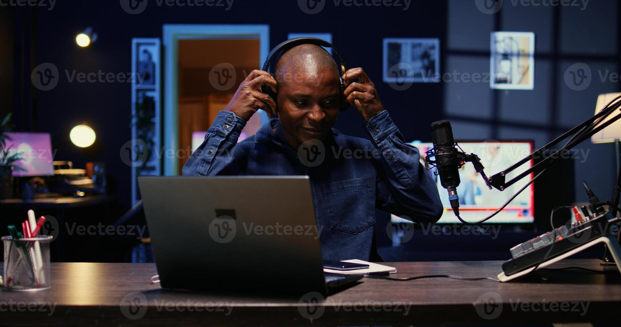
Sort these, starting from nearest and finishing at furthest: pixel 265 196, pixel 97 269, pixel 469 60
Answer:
pixel 265 196, pixel 97 269, pixel 469 60

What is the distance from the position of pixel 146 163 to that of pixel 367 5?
2.47 metres

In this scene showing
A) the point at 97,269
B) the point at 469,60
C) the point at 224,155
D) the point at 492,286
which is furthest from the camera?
the point at 469,60

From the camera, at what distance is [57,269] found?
1.21 meters

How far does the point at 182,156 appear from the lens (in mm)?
5590

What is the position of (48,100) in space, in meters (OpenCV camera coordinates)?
(-2.44, -0.59, 4.52)

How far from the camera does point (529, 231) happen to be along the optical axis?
3.90 metres

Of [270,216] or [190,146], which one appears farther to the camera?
[190,146]

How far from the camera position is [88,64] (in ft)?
14.7

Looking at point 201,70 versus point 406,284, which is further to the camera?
point 201,70

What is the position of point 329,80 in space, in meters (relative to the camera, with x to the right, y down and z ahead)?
(0.06, -0.25, 1.47)

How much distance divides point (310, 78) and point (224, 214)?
2.26 feet

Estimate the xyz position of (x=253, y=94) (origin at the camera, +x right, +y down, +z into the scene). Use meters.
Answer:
(-0.17, -0.21, 1.49)

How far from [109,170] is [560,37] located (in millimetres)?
4347

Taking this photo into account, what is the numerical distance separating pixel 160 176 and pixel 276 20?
373 cm

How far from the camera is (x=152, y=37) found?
4469 mm

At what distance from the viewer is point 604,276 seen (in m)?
1.11

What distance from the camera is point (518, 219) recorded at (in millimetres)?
3971

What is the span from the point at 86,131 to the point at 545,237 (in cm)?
426

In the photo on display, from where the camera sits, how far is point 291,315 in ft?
2.80

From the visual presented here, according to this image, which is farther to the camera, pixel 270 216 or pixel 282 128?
pixel 282 128

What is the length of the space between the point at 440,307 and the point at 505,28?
417cm

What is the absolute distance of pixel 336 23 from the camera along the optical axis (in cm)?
444
